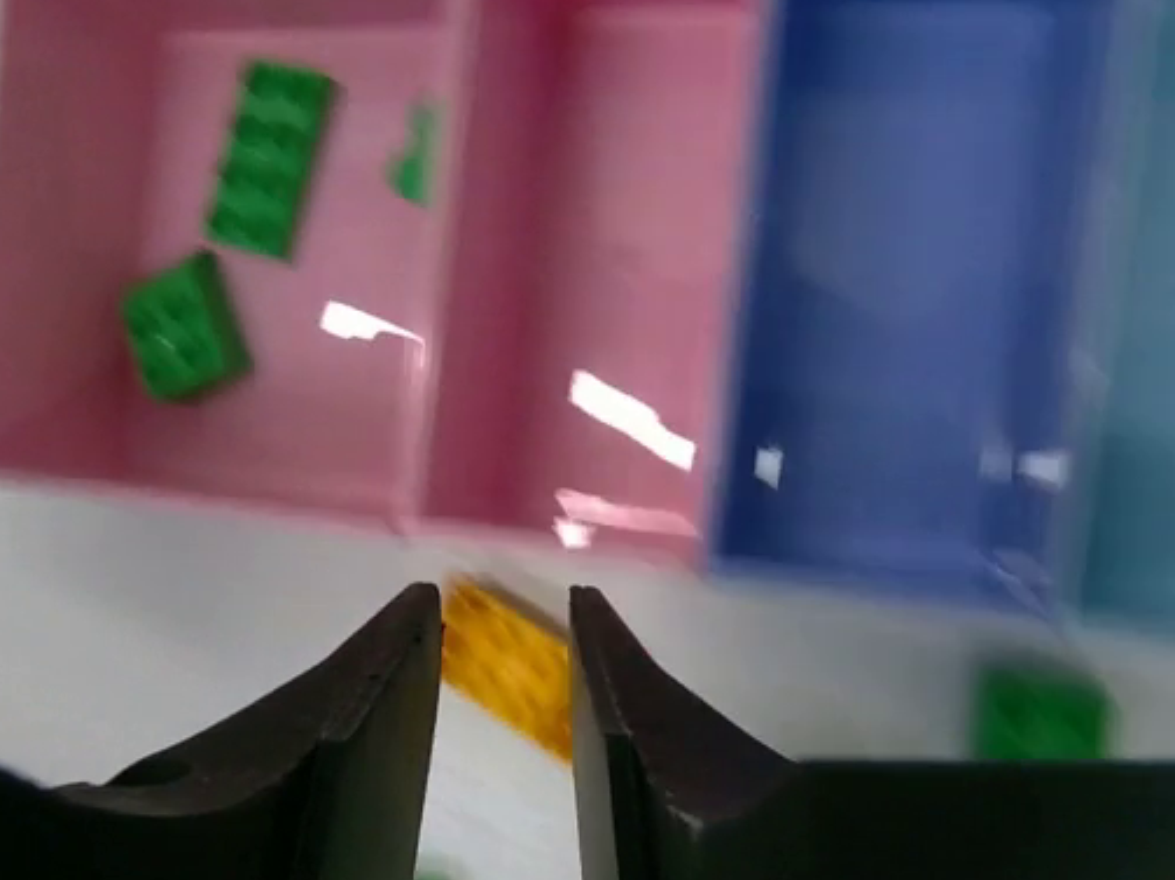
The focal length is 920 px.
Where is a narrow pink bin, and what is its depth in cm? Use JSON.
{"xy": [487, 358], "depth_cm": 26.1}
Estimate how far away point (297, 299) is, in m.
0.315
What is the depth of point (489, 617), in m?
0.281
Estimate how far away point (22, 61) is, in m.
0.274
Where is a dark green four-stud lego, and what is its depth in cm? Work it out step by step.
Location: (286, 106)
Edges: (248, 248), (293, 67)
Size in the image = sqrt((293 - 248)^2 + (248 - 67)^2) = 187 px
True size: about 6.1 cm
Distance from the camera = focal length * true size / size in the image = 920 * 6.1 / 187 = 30.0 cm
